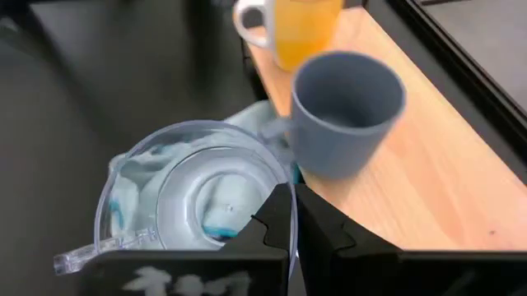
Q1. Using depth, how far is the grey-blue mug @ (348, 102) from the white handle @ (262, 42), in mm? Return JSON.
A1. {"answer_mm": 133}

Q2. Please work out how wide the grey-blue mug is. Answer in mm. Return JSON.
A2. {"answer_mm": 79}

Q3. the depth at the white handle @ (262, 42), in mm? Return JSON.
A3. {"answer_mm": 314}

